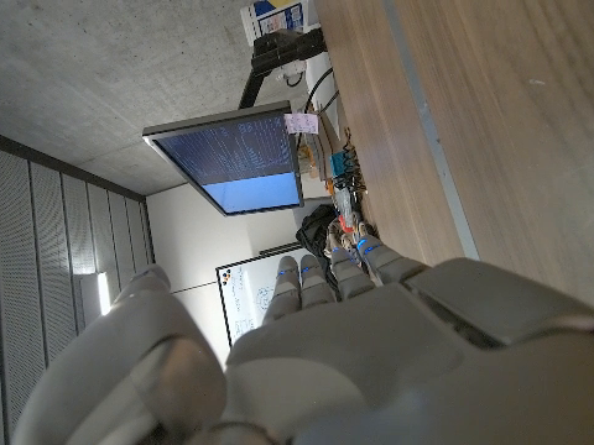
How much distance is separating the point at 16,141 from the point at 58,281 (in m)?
0.797

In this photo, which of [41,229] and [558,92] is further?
[41,229]

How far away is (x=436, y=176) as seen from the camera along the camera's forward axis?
27.5cm

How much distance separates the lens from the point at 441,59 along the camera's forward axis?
0.743 ft

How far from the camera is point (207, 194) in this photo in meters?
1.014

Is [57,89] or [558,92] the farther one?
[57,89]

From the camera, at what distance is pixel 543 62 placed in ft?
0.491

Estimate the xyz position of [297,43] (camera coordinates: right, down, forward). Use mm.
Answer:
(-4, -387, 667)

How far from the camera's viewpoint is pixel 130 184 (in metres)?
2.302

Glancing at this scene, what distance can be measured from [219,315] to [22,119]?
1.916 metres

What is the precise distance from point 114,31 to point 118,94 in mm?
372

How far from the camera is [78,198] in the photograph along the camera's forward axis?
1.768 m

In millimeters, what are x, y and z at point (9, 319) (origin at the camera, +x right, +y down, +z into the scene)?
(-1404, 437, 1133)

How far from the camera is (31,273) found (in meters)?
1.301

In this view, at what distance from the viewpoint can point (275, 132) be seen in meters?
0.717

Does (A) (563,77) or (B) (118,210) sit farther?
(B) (118,210)

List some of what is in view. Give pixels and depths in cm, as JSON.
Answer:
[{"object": "lit monitor", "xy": [238, 153], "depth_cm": 78.7}]

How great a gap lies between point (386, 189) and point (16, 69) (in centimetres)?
153.8
